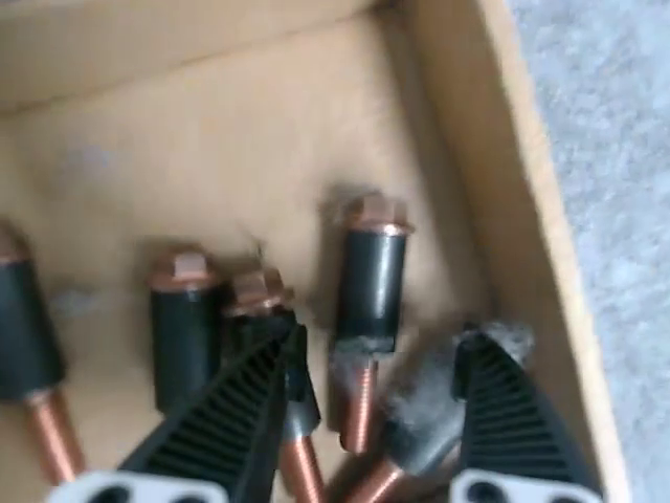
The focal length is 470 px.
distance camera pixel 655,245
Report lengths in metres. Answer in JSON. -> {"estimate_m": 0.159}
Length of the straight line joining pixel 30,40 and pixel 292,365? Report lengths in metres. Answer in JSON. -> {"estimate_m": 0.098}
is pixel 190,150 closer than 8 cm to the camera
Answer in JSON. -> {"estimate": false}
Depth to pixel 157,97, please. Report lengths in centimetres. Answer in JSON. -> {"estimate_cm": 14.3}
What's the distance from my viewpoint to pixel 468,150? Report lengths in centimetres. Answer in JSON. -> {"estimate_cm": 13.6}
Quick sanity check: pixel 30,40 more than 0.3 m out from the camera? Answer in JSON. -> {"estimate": false}
